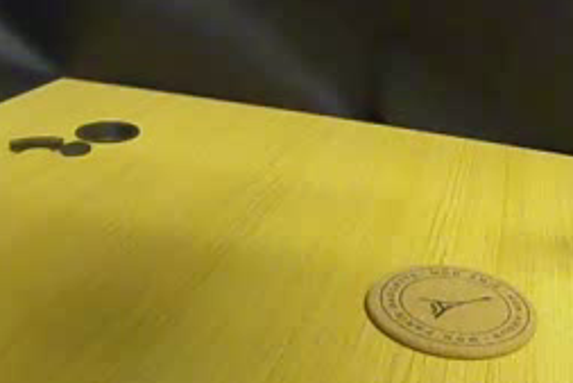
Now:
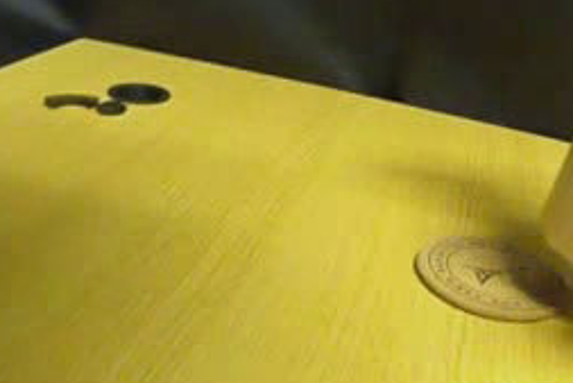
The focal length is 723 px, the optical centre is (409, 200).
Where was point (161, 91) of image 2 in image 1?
[130, 128]
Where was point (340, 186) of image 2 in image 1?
[304, 215]
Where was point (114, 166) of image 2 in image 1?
[80, 204]
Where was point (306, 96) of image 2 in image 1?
[284, 121]
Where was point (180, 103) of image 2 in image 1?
[147, 139]
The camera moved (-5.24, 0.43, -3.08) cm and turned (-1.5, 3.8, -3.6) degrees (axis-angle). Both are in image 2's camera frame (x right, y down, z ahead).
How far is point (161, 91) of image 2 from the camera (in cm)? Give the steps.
Same point in image 1: (130, 128)
Lens distortion: too large to triangulate
Depth ~ 58.6 cm
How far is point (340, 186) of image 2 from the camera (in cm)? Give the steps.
Same point in image 1: (304, 215)
Lens distortion: small
Corrected for the turn = (304, 215) rotated by (1.5, -3.8, 3.6) degrees = (254, 188)
Shift in x = 254 - 340 = -86 px
Pixels from centre = 254 - 409 = -155 px
Depth = (focal length * move right - pixels from centre * move ahead) / shift = (723 * (-5.24) - (-155) * (-3.08)) / (-86) = (-3788.52 - 477.4) / (-86) = -4265.92 / (-86) = 49.6 cm
